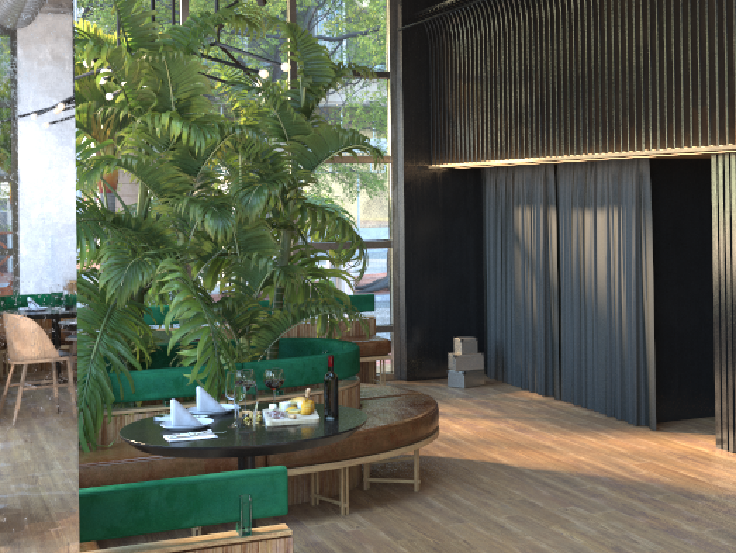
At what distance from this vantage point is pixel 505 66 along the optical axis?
1038cm

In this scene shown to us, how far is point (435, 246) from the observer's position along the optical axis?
12.1 meters

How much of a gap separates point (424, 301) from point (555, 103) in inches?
124

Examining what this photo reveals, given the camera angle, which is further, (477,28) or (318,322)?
(477,28)

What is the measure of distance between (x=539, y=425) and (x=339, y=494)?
2358 mm

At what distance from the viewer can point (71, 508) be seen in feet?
10.8

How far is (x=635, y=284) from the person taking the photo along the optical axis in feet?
30.4

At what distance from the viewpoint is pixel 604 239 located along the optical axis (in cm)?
977

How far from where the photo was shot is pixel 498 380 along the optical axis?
1188cm

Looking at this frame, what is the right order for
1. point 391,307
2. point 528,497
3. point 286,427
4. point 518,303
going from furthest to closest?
point 391,307, point 518,303, point 528,497, point 286,427

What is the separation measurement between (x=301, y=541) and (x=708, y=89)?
353cm

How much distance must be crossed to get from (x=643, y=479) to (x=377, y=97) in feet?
18.3

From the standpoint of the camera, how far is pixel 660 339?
9.42m

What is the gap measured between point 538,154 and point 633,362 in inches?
72.0

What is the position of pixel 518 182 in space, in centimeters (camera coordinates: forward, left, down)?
(1126, -135, -85)

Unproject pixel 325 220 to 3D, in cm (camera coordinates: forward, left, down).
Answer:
(857, 27, -38)

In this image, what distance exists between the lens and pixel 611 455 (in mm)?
8412

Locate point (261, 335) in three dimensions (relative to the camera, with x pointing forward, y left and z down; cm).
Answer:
(804, 64, 36)

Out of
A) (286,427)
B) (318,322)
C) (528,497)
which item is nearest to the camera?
(286,427)

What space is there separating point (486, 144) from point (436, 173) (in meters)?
1.36

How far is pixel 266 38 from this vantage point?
1174 centimetres

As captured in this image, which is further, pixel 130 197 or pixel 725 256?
pixel 130 197

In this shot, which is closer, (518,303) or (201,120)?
(201,120)
